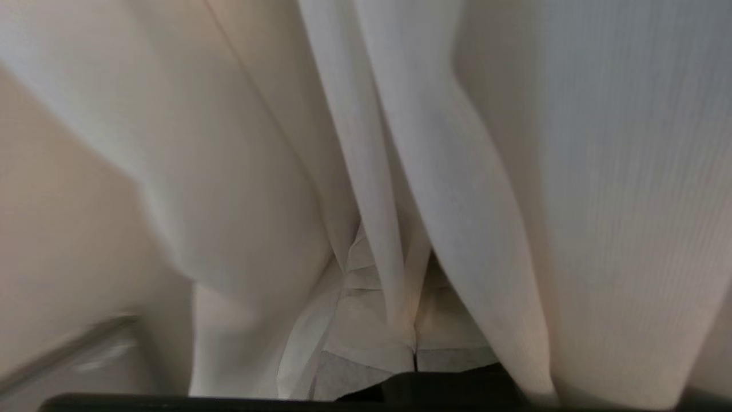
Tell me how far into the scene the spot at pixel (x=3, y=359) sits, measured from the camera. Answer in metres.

Roughly 1.38 meters

